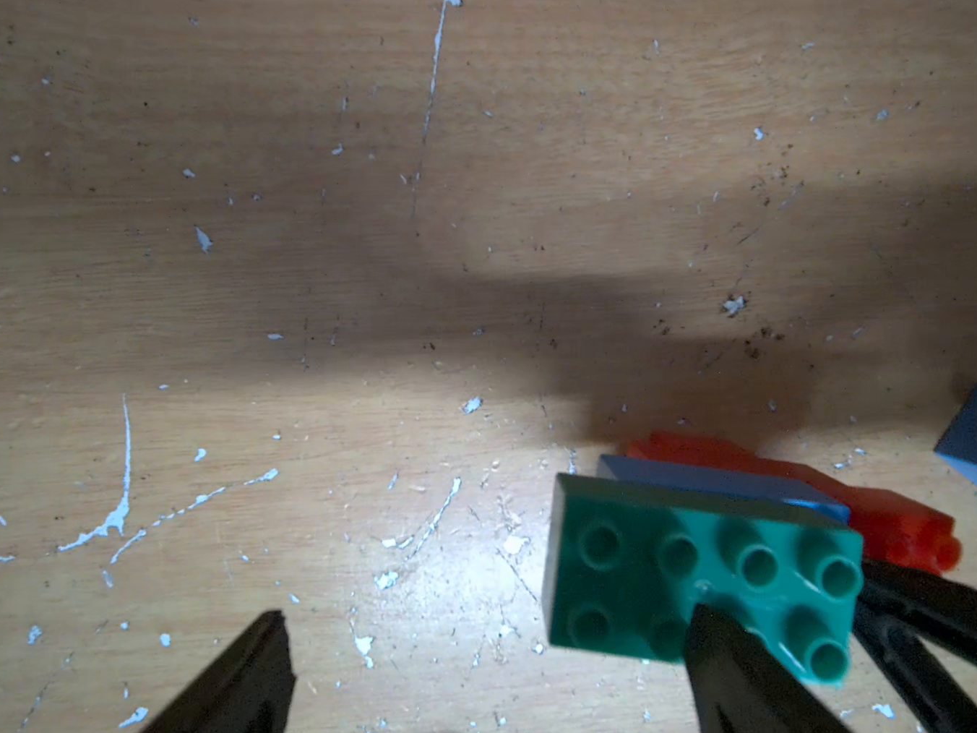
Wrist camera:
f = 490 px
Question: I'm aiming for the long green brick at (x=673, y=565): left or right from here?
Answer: Right.

